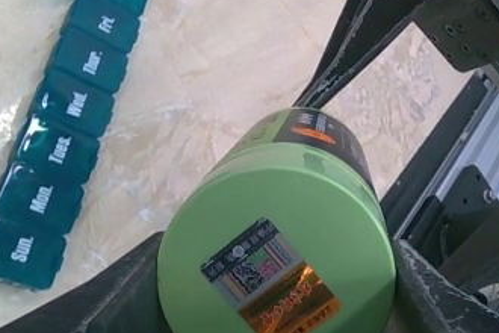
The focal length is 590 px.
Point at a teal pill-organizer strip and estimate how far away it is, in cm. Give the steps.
Pixel: (35, 208)
Edge pixels: (38, 91), (112, 114)
Apparent size = √((112 - 38)² + (114 - 91)²) = 77 px
Physical size ≈ 4.0 cm
Distance from the camera = focal length × physical size / apparent size = 590 × 4.0 / 77 = 30.6 cm
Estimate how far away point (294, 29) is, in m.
0.49
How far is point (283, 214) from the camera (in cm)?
12.0
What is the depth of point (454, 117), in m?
0.62
